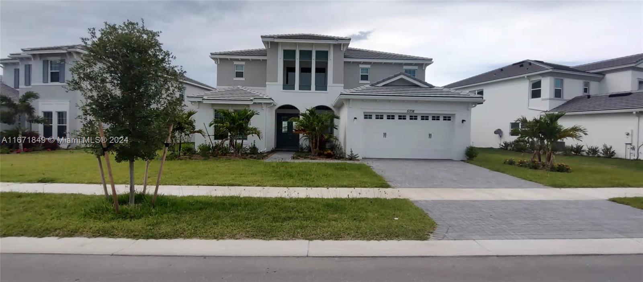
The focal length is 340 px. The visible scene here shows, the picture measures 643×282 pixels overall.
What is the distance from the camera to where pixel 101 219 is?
252 inches

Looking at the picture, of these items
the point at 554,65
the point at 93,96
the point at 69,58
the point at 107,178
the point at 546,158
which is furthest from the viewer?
the point at 554,65

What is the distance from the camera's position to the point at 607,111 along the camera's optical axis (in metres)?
21.1

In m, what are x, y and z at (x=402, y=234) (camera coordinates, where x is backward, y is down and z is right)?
(-5.88, 1.62, 1.40)

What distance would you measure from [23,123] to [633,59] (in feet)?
143

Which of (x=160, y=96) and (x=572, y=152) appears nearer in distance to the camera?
(x=160, y=96)

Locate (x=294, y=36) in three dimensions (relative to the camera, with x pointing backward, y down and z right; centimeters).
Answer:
(-2112, -653, -166)

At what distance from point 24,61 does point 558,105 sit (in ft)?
124

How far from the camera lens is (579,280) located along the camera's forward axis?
14.0 ft

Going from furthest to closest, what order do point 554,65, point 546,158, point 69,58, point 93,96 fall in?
point 554,65 > point 69,58 > point 546,158 > point 93,96

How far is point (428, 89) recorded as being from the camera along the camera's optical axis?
58.6ft

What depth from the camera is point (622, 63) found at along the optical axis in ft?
85.2

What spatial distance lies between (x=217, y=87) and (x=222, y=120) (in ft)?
24.7

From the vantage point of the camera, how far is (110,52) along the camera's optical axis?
6.17m

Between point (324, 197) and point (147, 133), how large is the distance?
167 inches

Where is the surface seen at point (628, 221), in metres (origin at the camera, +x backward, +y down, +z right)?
(-6.89, 1.63, 6.24)

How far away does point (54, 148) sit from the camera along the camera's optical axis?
20.9 metres

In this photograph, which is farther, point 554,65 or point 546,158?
point 554,65

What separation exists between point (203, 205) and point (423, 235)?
15.0 feet

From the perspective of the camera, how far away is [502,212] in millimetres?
7484

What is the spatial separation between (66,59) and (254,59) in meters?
11.6

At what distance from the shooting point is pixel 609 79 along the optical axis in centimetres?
2627

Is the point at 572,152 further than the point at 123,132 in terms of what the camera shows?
Yes
